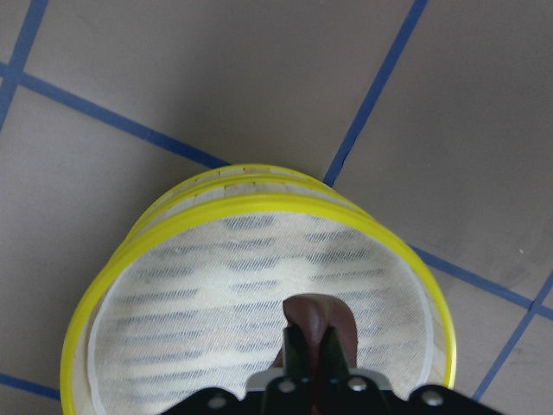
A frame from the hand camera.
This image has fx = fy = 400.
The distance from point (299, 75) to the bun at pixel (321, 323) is 0.211 m.
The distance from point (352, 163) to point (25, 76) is 0.249 m.
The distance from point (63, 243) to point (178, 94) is 0.146 m.
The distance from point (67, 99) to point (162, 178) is 0.086 m.
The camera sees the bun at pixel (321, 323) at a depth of 0.151 m.
